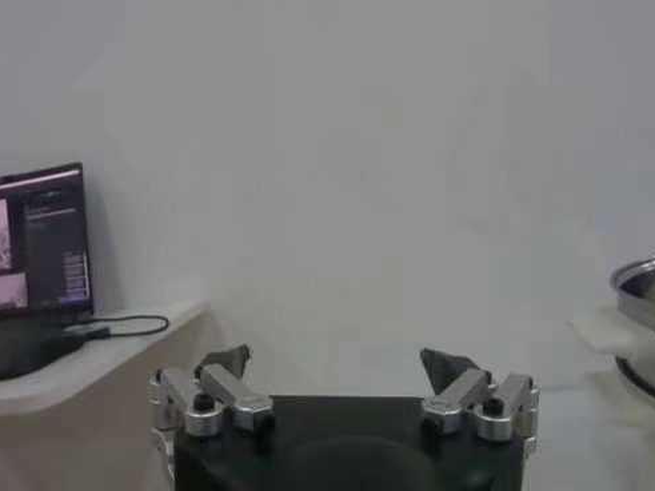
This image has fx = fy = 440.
Query: I need the actual distance from the surface at (290, 87) to the surface at (95, 395), not the on-screen one. Measure in meters.
Result: 0.614 meters.
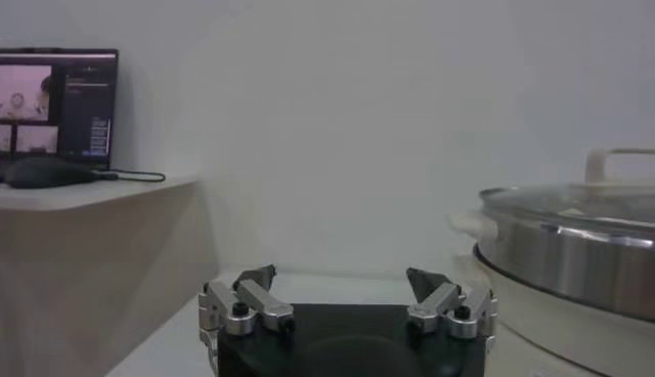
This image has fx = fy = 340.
Query: I need the actual distance from the surface at (629, 268) to the surface at (231, 84), not the on-screen one. Measure in meters.
Result: 0.681 meters.
